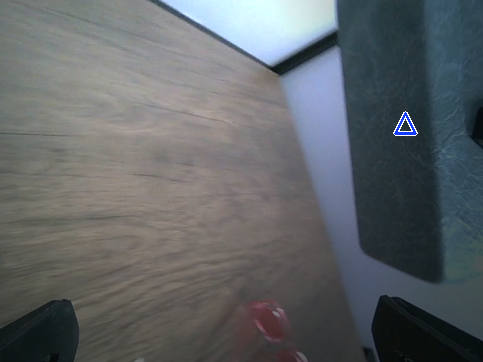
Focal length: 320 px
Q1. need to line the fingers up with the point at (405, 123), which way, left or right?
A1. right

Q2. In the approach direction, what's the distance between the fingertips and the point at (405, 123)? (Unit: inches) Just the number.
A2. 2.8

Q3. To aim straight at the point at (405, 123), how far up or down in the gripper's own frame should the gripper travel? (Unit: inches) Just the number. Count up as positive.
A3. +1.7

